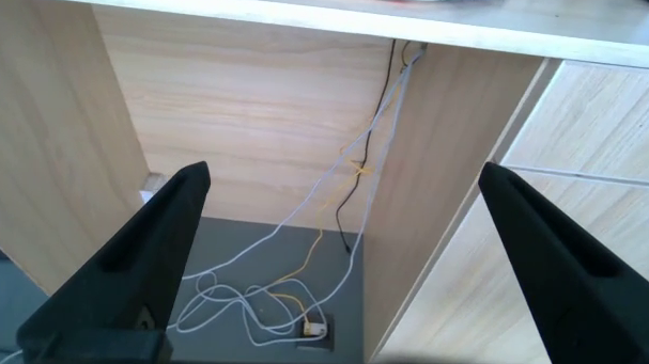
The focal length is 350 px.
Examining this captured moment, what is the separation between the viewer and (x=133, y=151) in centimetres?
101.0

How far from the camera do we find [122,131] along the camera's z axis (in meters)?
0.947

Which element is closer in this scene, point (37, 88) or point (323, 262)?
point (37, 88)

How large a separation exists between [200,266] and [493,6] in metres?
1.072

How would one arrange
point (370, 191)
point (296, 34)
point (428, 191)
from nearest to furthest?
point (428, 191), point (296, 34), point (370, 191)

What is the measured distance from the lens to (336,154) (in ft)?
3.369

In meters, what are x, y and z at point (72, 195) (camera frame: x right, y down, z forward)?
(-0.561, 0.031, 0.790)

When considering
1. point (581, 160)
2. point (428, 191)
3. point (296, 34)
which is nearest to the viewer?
point (581, 160)

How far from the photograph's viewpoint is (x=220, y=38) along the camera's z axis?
815mm

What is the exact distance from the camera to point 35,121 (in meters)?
0.675

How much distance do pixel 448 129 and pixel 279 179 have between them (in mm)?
654

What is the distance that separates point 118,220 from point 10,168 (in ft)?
1.208

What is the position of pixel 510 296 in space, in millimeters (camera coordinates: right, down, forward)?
(309, 191, 594)

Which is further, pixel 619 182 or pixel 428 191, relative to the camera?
pixel 428 191

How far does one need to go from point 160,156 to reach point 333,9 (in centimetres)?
93.8

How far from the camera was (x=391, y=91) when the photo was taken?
33.48 inches

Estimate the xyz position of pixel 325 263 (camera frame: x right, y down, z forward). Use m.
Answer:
(0.004, 0.269, 1.172)

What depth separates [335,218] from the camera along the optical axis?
1.221 m

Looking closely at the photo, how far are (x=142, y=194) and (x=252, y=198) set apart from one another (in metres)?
0.333

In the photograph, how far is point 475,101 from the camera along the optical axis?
0.471m

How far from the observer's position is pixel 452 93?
55.5 cm

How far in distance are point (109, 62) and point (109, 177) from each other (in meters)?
0.286

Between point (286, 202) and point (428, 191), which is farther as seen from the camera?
point (286, 202)
